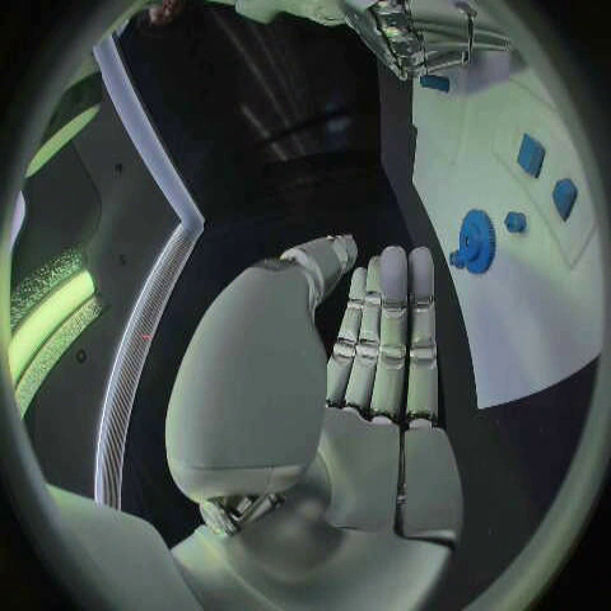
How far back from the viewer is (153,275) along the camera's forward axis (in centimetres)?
95.0

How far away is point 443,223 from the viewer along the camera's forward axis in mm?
224

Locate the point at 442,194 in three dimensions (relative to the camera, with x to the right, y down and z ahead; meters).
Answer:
(0.215, -0.143, 0.207)

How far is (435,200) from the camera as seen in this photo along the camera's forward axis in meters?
0.24

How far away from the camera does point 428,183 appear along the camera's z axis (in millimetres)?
250

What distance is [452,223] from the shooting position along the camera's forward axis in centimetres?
19.4

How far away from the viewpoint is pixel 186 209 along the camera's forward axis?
1.04 m

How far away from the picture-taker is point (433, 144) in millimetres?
190

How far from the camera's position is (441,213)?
0.23m

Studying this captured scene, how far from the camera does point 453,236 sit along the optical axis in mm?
198
